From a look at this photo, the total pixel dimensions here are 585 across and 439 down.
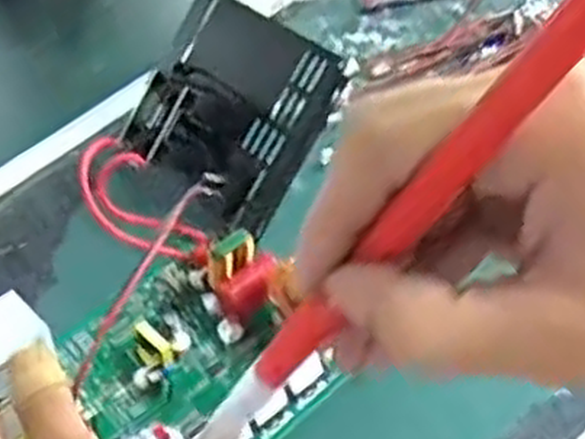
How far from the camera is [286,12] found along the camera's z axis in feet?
1.734

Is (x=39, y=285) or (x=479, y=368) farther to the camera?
(x=39, y=285)

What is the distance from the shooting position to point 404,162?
0.199m

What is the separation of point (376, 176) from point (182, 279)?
0.194m

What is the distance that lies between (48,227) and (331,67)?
0.493 ft

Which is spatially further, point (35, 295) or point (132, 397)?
point (35, 295)

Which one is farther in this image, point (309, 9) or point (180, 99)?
point (309, 9)

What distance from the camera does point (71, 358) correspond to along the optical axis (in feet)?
1.175

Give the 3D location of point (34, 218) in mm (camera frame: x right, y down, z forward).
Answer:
(-122, 0, 411)

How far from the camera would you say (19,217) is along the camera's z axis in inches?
16.21

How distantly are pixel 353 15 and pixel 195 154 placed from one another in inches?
6.60

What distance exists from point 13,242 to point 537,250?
27.4 cm

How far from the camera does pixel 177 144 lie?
40.9 centimetres

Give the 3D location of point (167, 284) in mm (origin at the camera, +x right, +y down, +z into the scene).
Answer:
(-54, 28, 381)

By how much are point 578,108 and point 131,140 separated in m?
0.249

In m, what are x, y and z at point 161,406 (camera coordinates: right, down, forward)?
(-0.051, 0.073, 0.347)

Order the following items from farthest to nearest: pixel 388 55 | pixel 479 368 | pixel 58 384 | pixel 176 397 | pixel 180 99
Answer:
1. pixel 388 55
2. pixel 180 99
3. pixel 176 397
4. pixel 58 384
5. pixel 479 368

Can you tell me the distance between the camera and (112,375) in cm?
35.4

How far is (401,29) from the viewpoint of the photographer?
52.1cm

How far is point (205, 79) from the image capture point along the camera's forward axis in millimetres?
413

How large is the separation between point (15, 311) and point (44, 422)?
0.054 m

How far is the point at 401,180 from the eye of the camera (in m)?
0.201

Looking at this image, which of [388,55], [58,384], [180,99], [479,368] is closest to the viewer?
[479,368]
